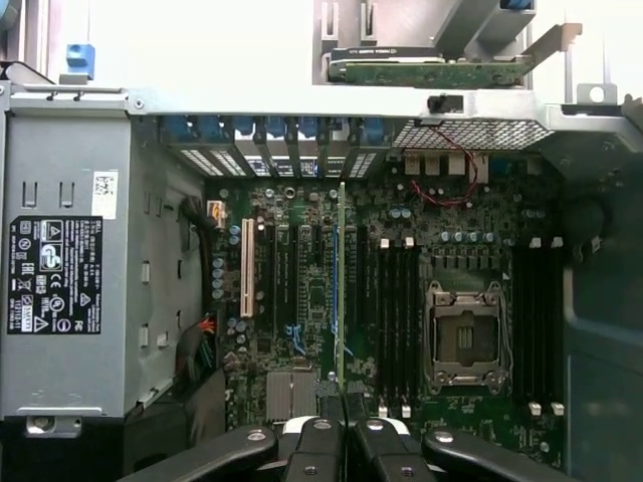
<question>Of the two, the spot at pixel (359, 29) and the spot at pixel (620, 448), which is closest to the camera? Answer in JSON.</question>
<answer>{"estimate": "spot at pixel (620, 448)"}</answer>
<question>Is the separation between the spot at pixel (559, 246) and the camera under 100 mm? Answer in JSON.</question>
<answer>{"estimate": false}</answer>
<question>depth of the spot at pixel (231, 268)
Answer in mm. Answer in JSON.</question>
<answer>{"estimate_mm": 358}</answer>
<question>Can you tell me whether the spot at pixel (337, 19) or the spot at pixel (73, 132) is closer to the camera? Answer in JSON.</question>
<answer>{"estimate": "spot at pixel (73, 132)"}</answer>
<question>Estimate depth: the spot at pixel (156, 21). Answer in mm. Answer in JSON.</question>
<answer>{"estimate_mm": 385}</answer>
<question>what's the real distance the spot at pixel (337, 19) to the spot at pixel (559, 246)
Answer in mm. Answer in JSON.</question>
<answer>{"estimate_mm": 288}</answer>
